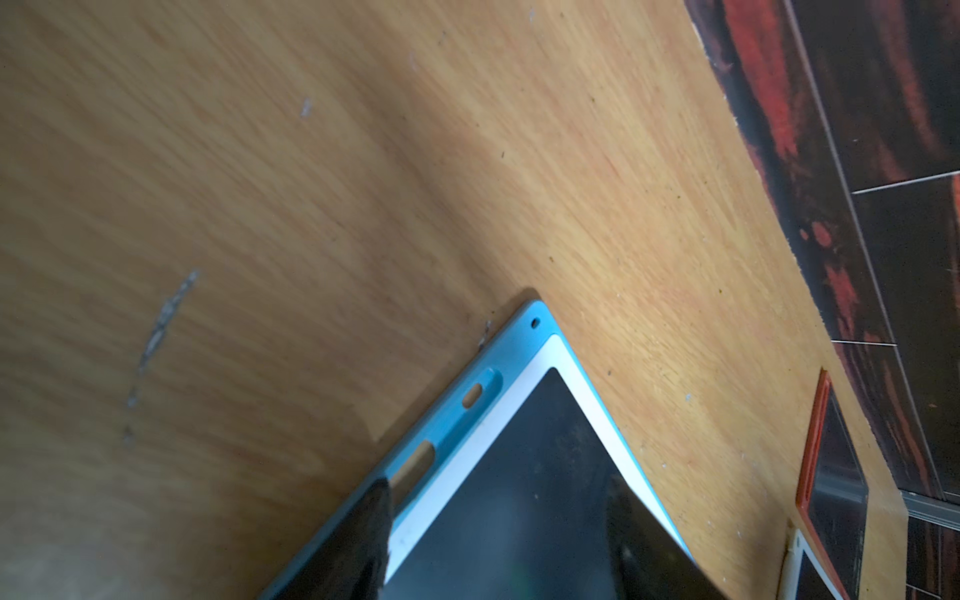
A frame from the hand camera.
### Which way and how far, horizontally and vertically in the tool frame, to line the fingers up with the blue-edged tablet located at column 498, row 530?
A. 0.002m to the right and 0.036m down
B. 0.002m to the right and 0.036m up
A

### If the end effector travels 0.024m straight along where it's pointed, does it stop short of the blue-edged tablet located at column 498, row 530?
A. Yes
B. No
B

